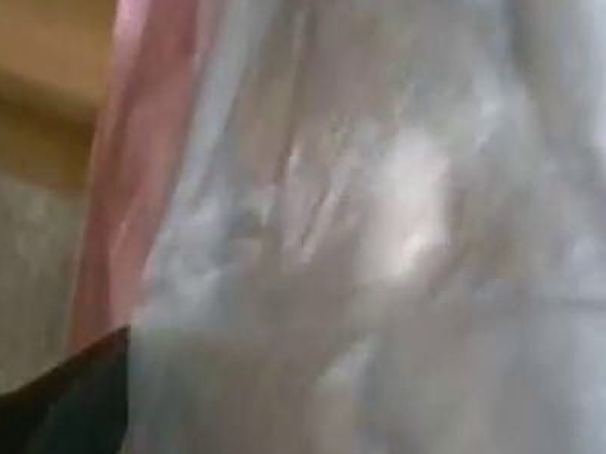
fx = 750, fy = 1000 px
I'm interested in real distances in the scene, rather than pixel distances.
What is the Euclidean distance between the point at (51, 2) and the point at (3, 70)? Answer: About 51 mm
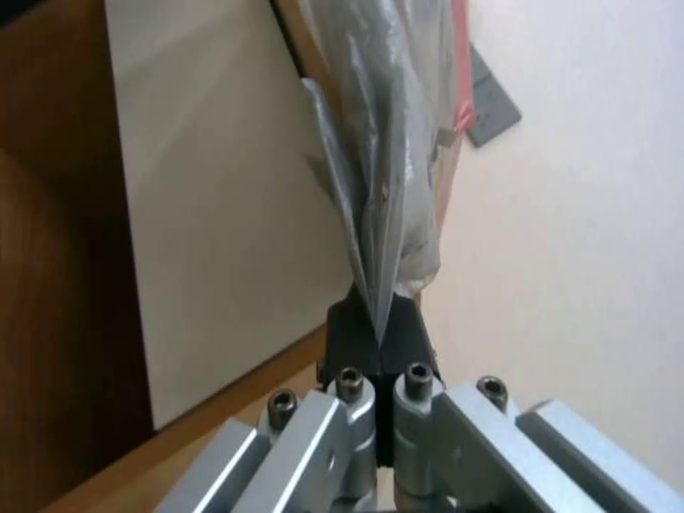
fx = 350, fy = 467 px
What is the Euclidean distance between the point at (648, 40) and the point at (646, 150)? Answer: About 171 mm
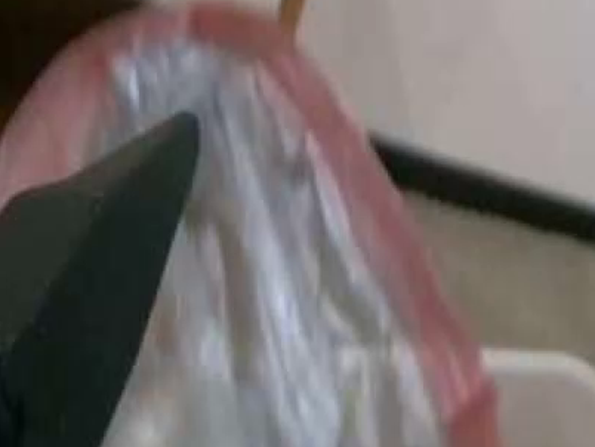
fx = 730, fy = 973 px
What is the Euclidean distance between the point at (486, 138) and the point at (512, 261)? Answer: About 130 mm
